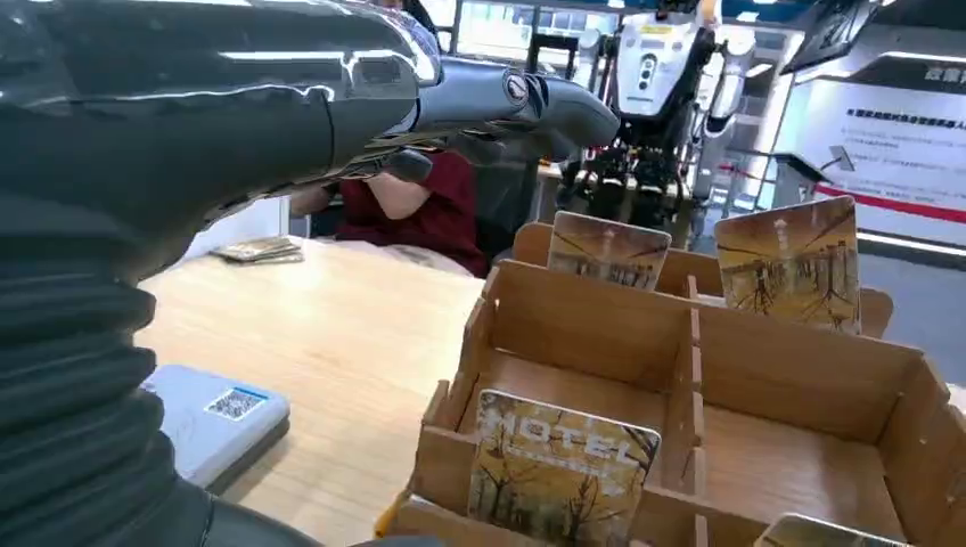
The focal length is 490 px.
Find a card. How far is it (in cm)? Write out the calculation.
Position in the image: (562, 464)
Opposite edges: (476, 455), (639, 495)
Apparent size = √((639 − 476)² + (495 − 455)²) = 168 px
Physical size ≈ 5.3 cm
Depth = focal length × physical size ÷ apparent size = 490 × 5.3 ÷ 168 = 15.5 cm
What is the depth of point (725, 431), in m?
0.243
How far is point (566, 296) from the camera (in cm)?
25.4
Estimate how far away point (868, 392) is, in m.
0.232
